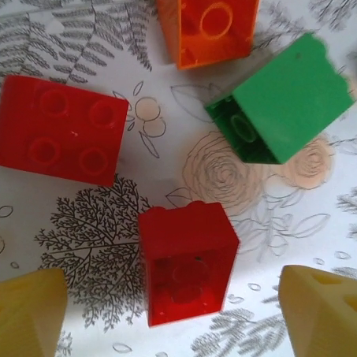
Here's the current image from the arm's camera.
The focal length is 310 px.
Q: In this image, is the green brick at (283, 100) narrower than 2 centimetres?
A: no
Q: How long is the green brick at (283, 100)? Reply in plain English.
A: Maybe 4.7 centimetres.
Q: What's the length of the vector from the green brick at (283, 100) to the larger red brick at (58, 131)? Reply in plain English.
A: Somewhere around 7.8 centimetres.
